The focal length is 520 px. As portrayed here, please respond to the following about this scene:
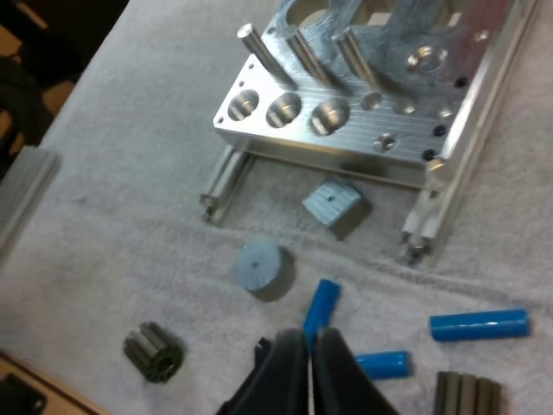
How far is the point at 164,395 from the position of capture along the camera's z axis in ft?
1.570

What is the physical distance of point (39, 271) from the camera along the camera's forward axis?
646 millimetres

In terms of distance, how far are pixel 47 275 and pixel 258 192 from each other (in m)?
0.291

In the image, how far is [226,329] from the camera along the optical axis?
0.479m

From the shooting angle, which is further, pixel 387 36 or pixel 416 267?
pixel 387 36

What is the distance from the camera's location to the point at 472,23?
435 millimetres

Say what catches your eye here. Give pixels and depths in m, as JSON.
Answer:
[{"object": "cylinder", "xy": [321, 303], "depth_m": 0.429}]

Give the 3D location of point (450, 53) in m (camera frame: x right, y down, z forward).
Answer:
(0.136, -0.132, 0.430)

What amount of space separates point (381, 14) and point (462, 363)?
335mm

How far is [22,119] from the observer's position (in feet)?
5.905

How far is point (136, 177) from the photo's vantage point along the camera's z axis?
2.106 feet

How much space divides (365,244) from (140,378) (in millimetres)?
248

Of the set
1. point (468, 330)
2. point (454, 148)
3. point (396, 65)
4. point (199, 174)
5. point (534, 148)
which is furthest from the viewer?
point (199, 174)

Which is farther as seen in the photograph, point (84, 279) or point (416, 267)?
point (84, 279)

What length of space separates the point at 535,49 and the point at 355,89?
0.526 ft

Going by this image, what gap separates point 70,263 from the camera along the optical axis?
626mm

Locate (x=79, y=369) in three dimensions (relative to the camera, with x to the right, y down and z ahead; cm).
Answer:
(-20.8, 15.7, 54.1)

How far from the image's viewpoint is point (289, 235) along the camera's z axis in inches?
19.41
